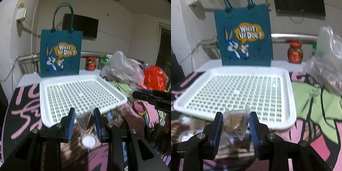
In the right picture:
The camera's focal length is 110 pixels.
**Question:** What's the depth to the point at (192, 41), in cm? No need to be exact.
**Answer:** Roughly 52 cm.

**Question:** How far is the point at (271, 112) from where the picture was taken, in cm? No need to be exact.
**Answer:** Somewhere near 26 cm.

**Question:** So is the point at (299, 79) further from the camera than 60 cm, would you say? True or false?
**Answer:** false

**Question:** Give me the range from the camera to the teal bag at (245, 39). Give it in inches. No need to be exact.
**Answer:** The depth is 19 in.

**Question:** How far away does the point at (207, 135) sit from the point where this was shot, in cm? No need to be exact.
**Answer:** The point at (207, 135) sits about 7 cm away.

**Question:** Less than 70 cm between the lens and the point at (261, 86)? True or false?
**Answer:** true

